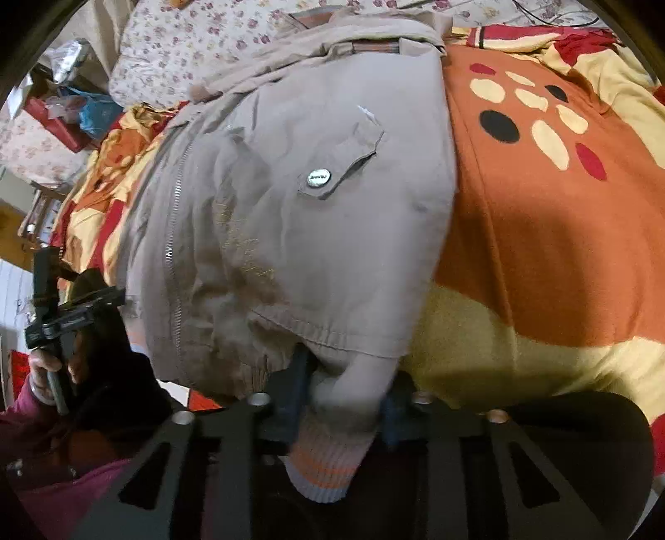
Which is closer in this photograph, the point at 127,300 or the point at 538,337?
the point at 538,337

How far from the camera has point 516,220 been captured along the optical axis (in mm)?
101

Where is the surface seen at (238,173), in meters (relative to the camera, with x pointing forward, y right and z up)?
(0.158, -0.069, 0.077)

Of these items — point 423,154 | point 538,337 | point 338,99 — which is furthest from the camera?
point 338,99

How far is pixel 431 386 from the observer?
109 millimetres

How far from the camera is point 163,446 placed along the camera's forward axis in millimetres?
51

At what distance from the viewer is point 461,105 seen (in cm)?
13.1

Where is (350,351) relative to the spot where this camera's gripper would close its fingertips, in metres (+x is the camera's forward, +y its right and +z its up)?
(-0.031, 0.004, 0.010)

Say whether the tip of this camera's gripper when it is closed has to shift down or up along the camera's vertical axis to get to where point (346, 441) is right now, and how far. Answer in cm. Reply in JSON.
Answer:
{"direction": "down", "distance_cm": 3.1}

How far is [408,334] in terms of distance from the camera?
9.5 cm

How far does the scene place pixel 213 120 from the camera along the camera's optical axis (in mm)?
216

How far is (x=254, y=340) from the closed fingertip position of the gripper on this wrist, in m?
0.052

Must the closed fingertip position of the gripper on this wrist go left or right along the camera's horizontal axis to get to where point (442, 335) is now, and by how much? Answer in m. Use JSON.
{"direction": "right", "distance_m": 0.049}

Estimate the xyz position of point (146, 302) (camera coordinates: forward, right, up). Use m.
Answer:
(0.177, -0.166, -0.017)

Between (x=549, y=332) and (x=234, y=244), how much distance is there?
0.588ft

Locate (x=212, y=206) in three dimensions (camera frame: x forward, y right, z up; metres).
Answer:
(0.155, -0.085, 0.053)

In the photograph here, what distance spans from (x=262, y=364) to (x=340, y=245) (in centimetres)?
8.3

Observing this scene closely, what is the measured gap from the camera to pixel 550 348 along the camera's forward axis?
0.285ft

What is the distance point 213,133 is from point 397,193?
181 millimetres

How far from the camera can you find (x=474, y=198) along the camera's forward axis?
0.110 metres

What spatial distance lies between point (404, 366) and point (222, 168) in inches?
6.88

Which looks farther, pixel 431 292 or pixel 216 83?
pixel 216 83

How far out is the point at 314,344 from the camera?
0.110m

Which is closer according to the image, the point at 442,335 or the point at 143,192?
the point at 442,335

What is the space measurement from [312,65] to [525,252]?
25.1 centimetres

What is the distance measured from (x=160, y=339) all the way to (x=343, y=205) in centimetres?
18.3

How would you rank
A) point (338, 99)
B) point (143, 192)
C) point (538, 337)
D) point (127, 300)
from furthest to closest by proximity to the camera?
point (143, 192)
point (127, 300)
point (338, 99)
point (538, 337)
